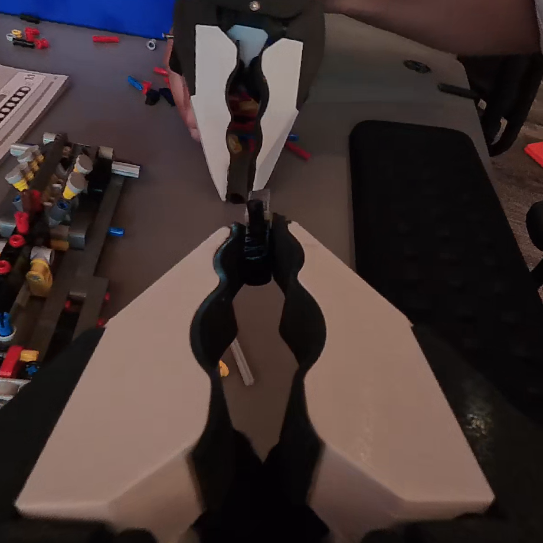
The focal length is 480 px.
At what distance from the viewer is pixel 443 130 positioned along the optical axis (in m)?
0.399

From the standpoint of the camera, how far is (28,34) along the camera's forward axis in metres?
0.401

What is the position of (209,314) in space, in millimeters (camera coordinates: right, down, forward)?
(-13, 9, 99)

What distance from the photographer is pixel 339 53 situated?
1.789ft

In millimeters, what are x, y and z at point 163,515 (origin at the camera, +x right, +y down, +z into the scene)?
(-15, 34, 65)

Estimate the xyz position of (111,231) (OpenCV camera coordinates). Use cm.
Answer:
(-8.6, -2.0, 25.5)

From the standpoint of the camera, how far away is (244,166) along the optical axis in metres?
0.333

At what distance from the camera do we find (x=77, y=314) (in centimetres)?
21.3

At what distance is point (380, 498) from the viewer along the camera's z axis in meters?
0.064

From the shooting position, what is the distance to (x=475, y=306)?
0.247m

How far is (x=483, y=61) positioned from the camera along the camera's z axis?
1.073 meters

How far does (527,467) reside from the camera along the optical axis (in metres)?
0.069
